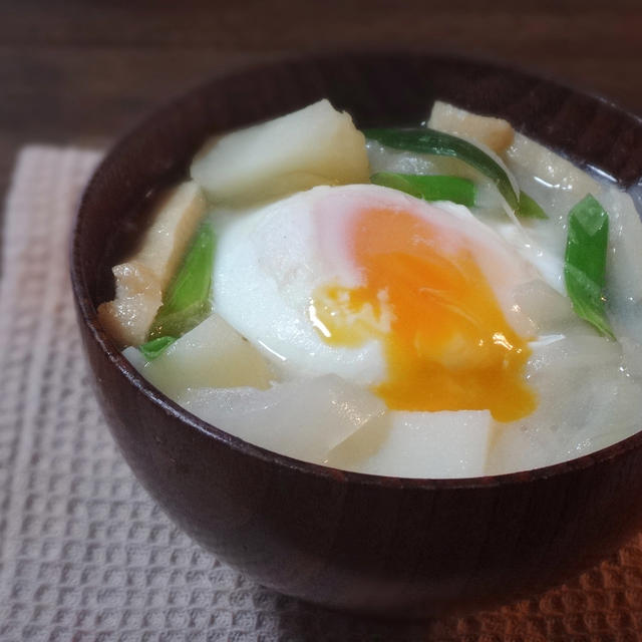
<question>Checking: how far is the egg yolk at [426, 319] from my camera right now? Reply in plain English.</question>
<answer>24.6 centimeters from the camera.</answer>
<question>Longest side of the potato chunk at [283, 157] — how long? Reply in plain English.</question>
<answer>3.5 centimeters end to end.</answer>
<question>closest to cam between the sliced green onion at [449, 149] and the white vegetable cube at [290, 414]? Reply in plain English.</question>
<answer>The closer one is the white vegetable cube.</answer>
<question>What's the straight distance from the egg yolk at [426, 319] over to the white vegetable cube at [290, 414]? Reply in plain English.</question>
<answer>Looks like 3.5 centimeters.</answer>
